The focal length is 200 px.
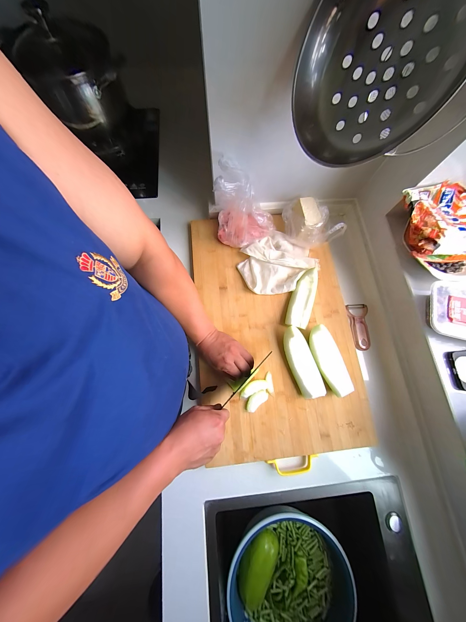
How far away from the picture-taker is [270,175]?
65.7cm

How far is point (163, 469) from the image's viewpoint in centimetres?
27.1

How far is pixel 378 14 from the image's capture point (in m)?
0.261

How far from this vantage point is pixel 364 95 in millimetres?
301

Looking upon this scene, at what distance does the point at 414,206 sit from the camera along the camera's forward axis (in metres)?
0.425

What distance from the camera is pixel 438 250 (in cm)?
41.8

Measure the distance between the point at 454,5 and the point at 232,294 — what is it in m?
0.498

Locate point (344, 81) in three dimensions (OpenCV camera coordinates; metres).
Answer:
(0.176, -0.363, 0.312)

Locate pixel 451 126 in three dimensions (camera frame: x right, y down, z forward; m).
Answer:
(0.366, -0.308, 0.328)

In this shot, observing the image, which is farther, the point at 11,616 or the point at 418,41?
the point at 418,41

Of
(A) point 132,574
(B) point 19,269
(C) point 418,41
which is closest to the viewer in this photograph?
(B) point 19,269

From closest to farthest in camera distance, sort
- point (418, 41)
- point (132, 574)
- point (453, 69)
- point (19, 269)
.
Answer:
point (19, 269), point (453, 69), point (418, 41), point (132, 574)

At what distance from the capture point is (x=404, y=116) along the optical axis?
0.893 feet

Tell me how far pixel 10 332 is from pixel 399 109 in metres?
0.504

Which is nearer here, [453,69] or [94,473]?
[94,473]

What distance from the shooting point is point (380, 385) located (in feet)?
1.892

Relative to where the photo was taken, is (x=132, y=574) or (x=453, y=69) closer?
(x=453, y=69)

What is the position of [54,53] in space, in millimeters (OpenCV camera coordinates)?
(-404, -580, 444)

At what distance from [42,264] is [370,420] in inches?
25.38

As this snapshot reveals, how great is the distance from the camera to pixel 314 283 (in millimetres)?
517

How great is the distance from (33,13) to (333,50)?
62.8cm

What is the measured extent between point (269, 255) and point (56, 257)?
0.479 m

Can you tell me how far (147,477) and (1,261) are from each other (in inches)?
11.28
